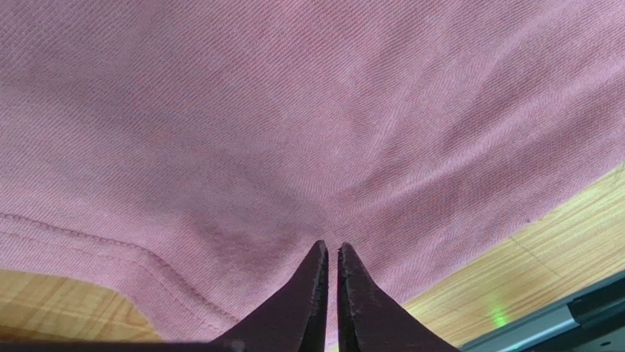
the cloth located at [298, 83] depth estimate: 110mm
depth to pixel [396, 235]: 154mm
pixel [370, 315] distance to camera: 88mm
